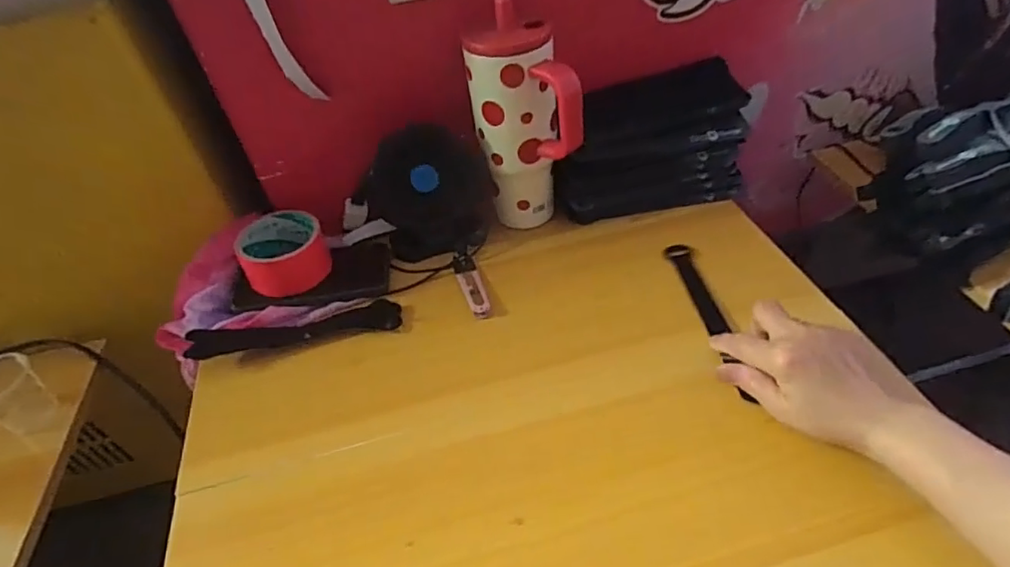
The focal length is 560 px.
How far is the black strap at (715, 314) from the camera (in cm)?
52.4
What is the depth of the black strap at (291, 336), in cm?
55.6
